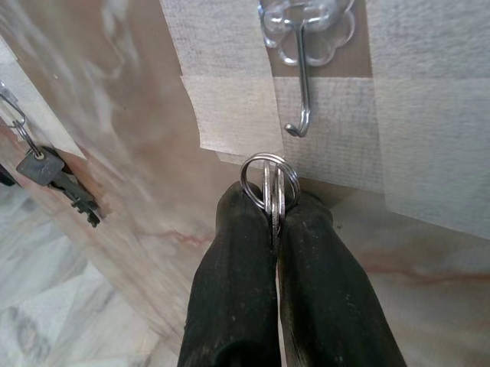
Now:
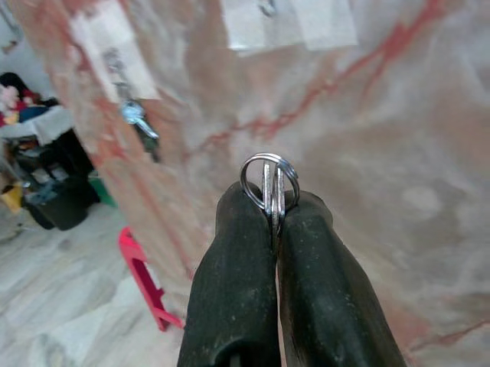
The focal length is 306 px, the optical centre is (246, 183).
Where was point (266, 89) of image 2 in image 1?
hidden
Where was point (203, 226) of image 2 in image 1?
[171, 292]
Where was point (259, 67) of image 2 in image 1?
hidden
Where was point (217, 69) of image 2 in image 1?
[174, 160]
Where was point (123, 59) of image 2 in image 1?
[11, 86]
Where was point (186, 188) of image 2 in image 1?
[144, 256]
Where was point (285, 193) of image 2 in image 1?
on the gripper
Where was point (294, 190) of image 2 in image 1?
on the gripper
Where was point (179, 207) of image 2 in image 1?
[138, 266]
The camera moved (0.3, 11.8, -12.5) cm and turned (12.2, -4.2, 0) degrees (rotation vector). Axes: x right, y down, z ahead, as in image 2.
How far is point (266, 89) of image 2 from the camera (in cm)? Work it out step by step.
Same point in image 1: hidden, so can't triangulate
Estimated depth ~ 24.6 cm
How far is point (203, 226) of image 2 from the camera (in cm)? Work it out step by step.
Same point in image 1: (171, 292)
Lens distortion: small
Without the rotation = (171, 292) rotated by (-12.2, 4.2, 0) degrees = (188, 370)
Shift in y = 370 - 226 = 144 px
Pixels from centre = 370 - 183 = 187 px
Depth = (focal length * move down - pixels from centre * move ahead) / shift = (306 * 11.8 - 187 * (-12.5)) / 144 = (3610.8 - (-2337.5)) / 144 = 5948.3 / 144 = 41.3 cm
